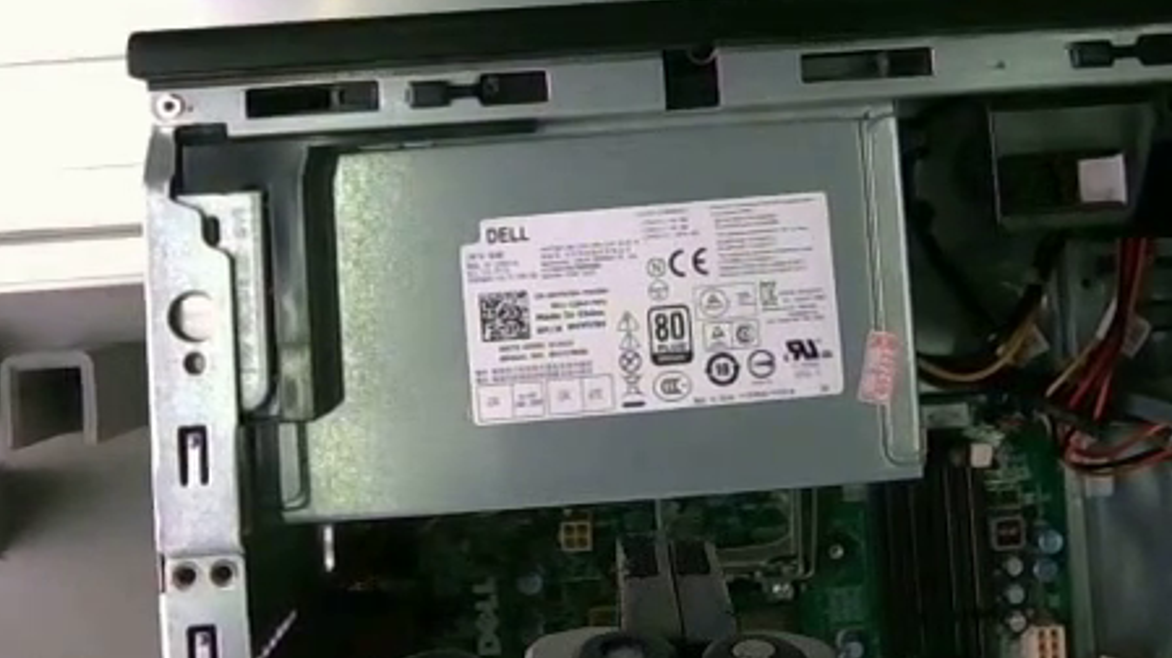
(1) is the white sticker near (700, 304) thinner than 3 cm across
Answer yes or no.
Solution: No.
